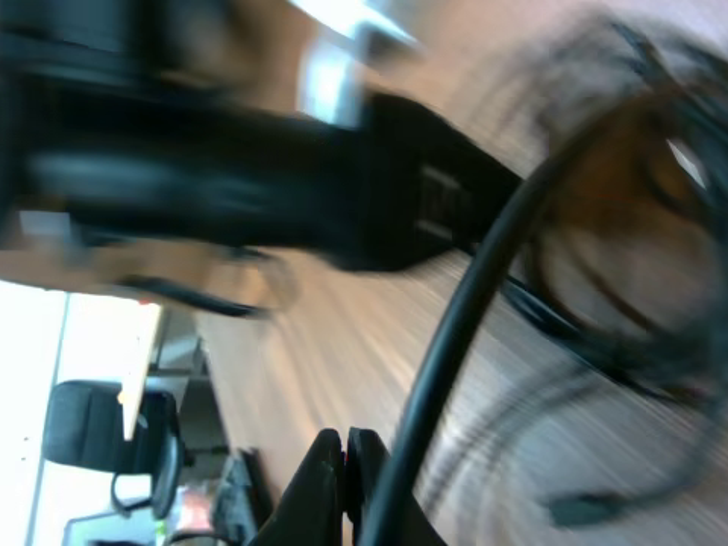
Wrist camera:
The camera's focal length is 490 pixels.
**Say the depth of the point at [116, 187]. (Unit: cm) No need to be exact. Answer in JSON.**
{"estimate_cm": 17}

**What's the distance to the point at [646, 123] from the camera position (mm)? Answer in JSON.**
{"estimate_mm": 196}

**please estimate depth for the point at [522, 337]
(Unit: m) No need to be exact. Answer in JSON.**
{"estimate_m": 0.23}

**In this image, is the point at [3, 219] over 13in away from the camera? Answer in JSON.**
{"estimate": false}

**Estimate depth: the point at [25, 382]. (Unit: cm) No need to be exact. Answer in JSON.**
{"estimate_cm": 227}

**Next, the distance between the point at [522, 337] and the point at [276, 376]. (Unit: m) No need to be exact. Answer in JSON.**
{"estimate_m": 0.31}

